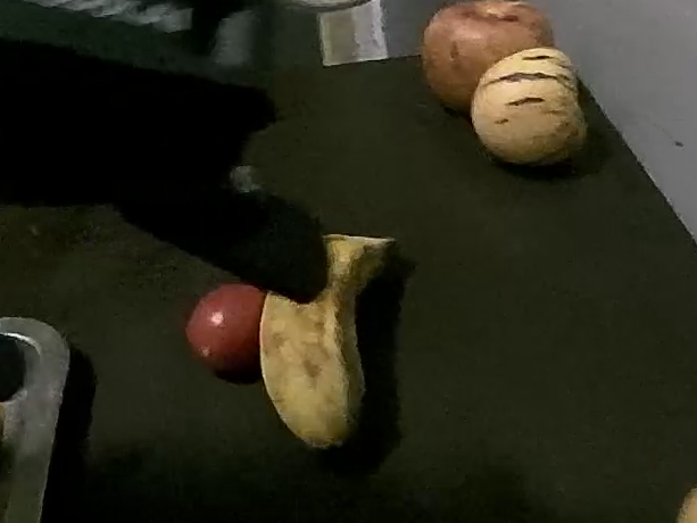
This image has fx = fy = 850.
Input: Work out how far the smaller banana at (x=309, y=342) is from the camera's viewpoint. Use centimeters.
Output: The distance between the lens and the smaller banana at (x=309, y=342) is 24.9 centimeters.
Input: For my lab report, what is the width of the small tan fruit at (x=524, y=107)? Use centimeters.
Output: The width of the small tan fruit at (x=524, y=107) is 4.8 centimeters.
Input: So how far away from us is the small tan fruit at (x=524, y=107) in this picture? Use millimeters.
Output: Along the camera's viewing axis, the small tan fruit at (x=524, y=107) is 353 millimeters out.
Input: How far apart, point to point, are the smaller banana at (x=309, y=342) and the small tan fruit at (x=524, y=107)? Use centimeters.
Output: The actual distance between the smaller banana at (x=309, y=342) and the small tan fruit at (x=524, y=107) is close to 15.9 centimeters.
